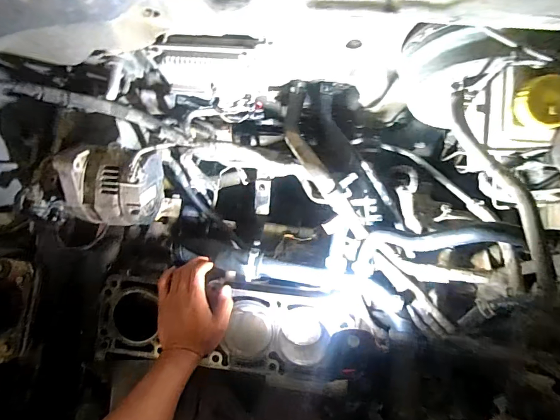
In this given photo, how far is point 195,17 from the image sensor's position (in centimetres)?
50.5

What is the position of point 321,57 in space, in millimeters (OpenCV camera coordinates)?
(66, -253, 611)

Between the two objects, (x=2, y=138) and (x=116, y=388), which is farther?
(x=116, y=388)

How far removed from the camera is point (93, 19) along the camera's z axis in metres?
0.405

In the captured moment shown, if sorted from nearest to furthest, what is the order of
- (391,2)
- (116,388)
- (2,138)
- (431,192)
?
(391,2) → (2,138) → (116,388) → (431,192)

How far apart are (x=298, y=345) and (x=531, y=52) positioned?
20.96 inches

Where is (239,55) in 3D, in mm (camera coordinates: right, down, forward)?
(-63, -231, 541)

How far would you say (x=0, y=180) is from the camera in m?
0.565

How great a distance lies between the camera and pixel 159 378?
0.459m

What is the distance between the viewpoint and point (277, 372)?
59.6 centimetres

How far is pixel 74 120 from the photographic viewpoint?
670mm

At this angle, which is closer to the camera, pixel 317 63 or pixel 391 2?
pixel 391 2

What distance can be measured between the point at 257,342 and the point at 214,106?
415 millimetres

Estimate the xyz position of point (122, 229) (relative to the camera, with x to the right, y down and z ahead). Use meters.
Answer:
(-0.297, 0.037, 0.670)

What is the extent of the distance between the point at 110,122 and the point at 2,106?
212 millimetres

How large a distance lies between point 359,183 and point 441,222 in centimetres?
16.4

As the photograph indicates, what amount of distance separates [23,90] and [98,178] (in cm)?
16.3

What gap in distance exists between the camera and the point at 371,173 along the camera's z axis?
2.076ft

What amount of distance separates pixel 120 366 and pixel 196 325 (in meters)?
0.197

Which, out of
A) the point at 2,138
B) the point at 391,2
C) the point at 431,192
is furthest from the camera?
the point at 431,192

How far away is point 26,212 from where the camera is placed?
603 millimetres

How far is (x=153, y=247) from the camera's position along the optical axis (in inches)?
26.75

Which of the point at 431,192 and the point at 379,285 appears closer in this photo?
the point at 379,285
